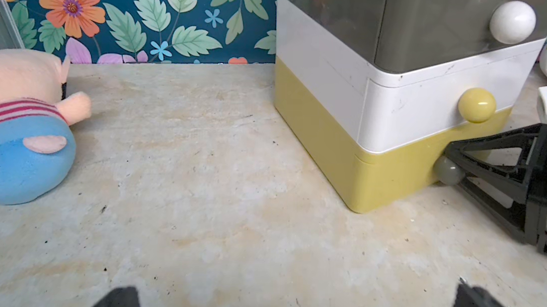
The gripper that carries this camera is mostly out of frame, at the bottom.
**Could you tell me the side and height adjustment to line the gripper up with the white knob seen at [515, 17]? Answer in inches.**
right: 5.9; up: 1.4

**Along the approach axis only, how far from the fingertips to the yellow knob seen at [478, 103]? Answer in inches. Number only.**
7.4

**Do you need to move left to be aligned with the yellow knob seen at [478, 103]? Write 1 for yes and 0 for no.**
0

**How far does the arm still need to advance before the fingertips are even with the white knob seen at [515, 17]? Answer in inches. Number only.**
7.0

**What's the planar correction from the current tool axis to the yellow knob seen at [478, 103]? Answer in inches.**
right: 5.7; down: 1.2

